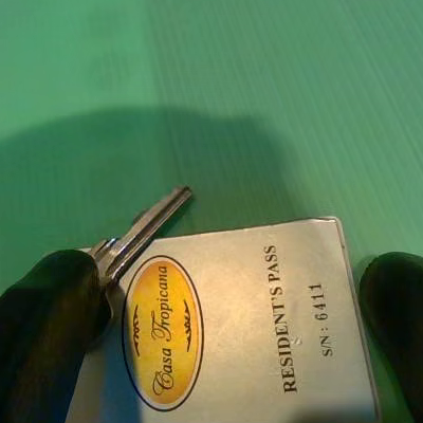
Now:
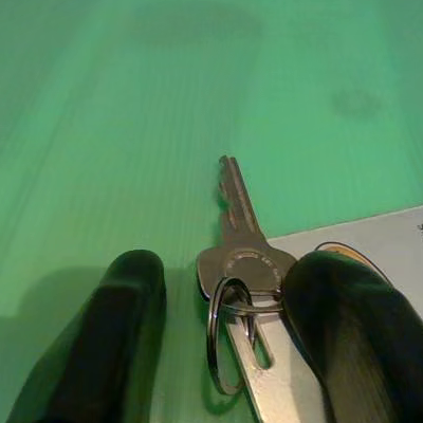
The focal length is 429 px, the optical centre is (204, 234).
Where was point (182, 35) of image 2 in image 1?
out of view
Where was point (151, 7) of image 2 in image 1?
out of view
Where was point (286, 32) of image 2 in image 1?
out of view
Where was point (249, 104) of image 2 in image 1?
out of view
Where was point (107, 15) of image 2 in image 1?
out of view
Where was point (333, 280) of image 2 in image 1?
on the gripper
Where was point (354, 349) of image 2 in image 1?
on the gripper
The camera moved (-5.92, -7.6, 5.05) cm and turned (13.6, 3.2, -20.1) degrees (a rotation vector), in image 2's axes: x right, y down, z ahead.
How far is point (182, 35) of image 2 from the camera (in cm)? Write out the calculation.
In image 1: out of view, so can't triangulate
Depth by eye ≈ 18.8 cm
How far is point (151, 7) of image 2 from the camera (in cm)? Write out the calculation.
In image 1: out of view, so can't triangulate
Depth by eye ≈ 20.1 cm
